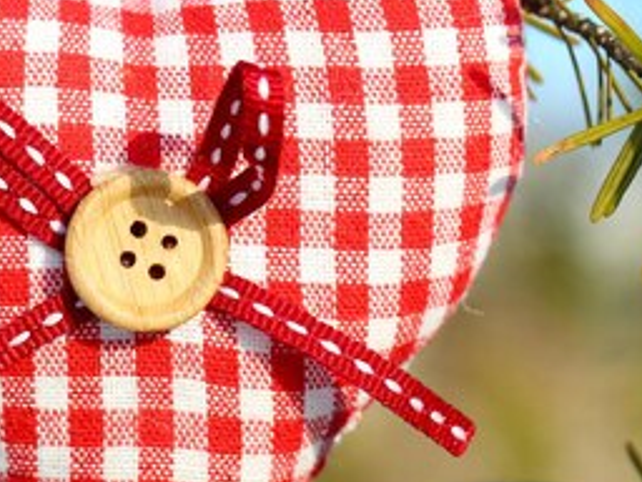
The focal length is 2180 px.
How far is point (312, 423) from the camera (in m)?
0.251
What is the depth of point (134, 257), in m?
0.237
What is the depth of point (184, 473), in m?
0.246
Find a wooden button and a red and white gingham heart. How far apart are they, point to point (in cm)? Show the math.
Wooden button: pixel (146, 249), depth ≈ 23.7 cm
Red and white gingham heart: pixel (114, 96), depth ≈ 24.5 cm
Difference in the image plane ≈ 1.7 cm
Depth difference = 24.5 - 23.7 = 0.8 cm
Total distance = √(difference in the image plane² + depth difference²) = √(1.7² + 0.8²) = 1.9 cm
